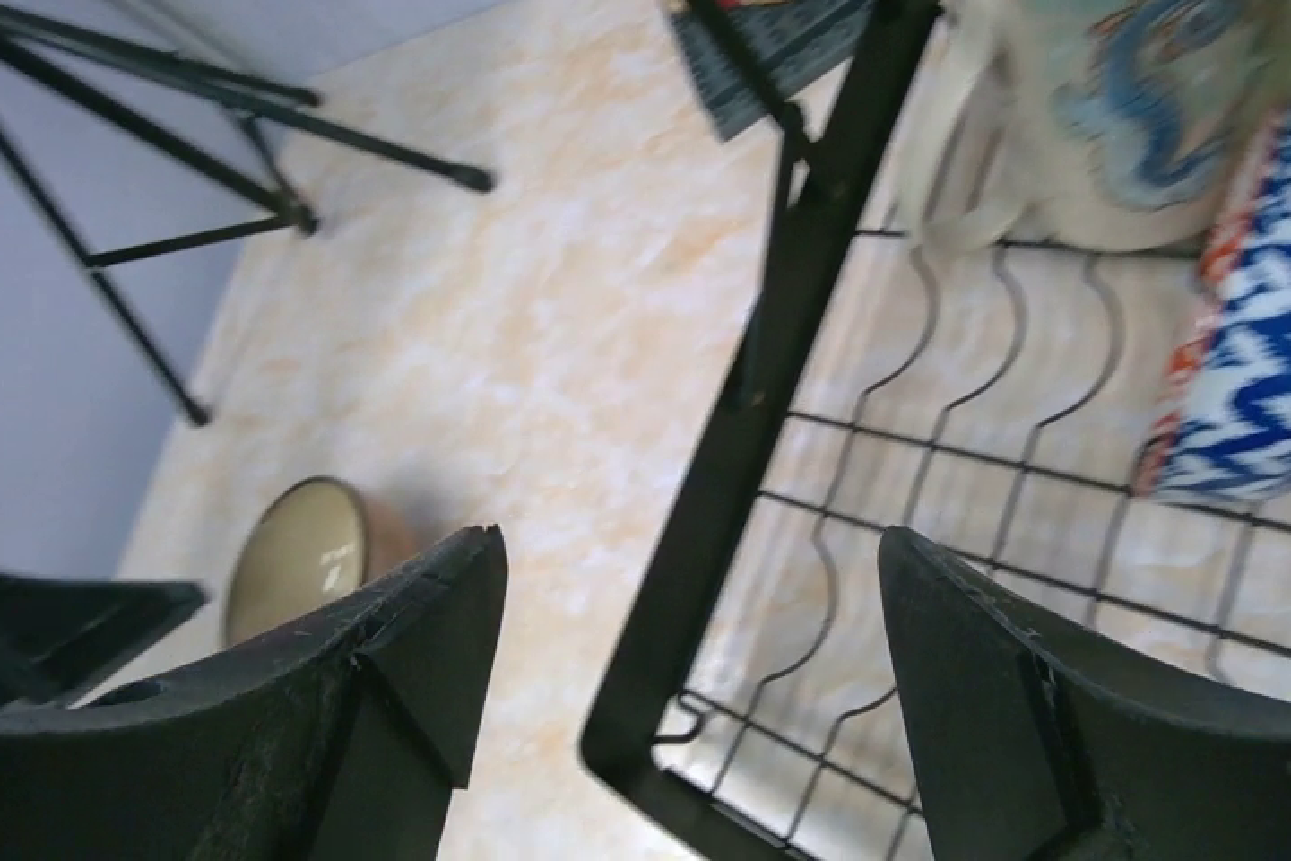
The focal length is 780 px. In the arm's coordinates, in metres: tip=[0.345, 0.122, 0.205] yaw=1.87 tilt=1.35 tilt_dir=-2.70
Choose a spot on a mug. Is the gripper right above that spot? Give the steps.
Mug: pixel (1141, 94)
Where the gripper would land: (951, 668)
Error right in the picture ≈ 0.102 m
Error up in the picture ≈ 0.137 m
Picture right, in the arm's axes = (cos(yaw), sin(yaw)) = (cos(1.87), sin(1.87)) = (-0.295, 0.956)
Picture up, in the arm's axes = (-sin(yaw), cos(yaw)) = (-0.956, -0.295)
Move = error right × picture right + error up × picture up = 0.102 × (-0.295, 0.956) + 0.137 × (-0.956, -0.295) = (-0.161, 0.057) m
Goal = tip + move = (0.345, 0.122) + (-0.161, 0.057) = (0.184, 0.179) m
Distance to move = √((-0.161)² + 0.057²) = 0.171 m
Lined up (within 0.02 m)? 0.171 ≥ 0.02, so no
